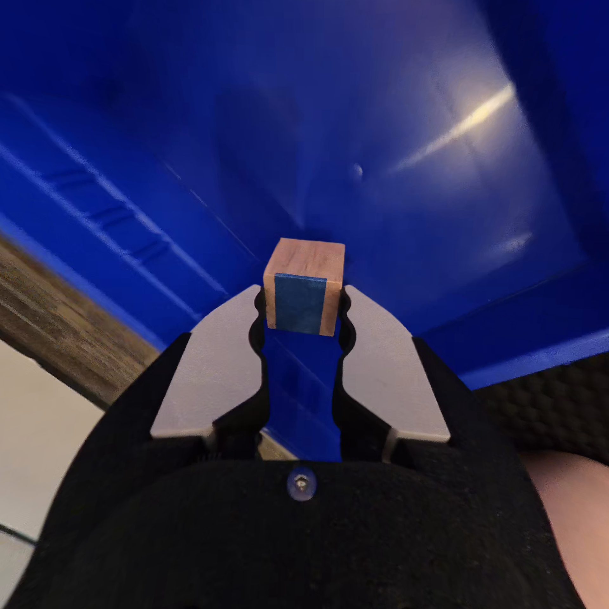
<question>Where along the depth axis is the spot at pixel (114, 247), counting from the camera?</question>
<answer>Somewhere near 4.9 in.</answer>
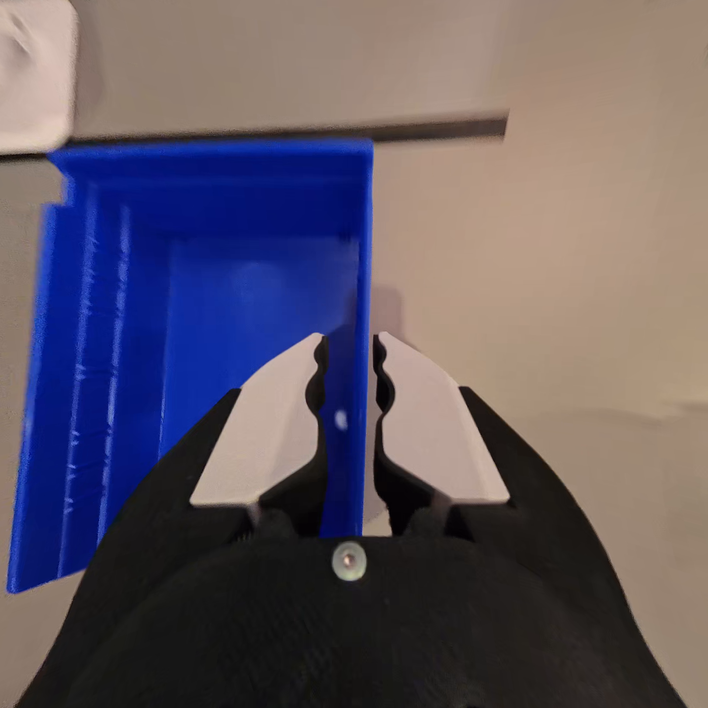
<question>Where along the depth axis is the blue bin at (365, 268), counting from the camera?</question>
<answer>Somewhere near 6.8 in.</answer>
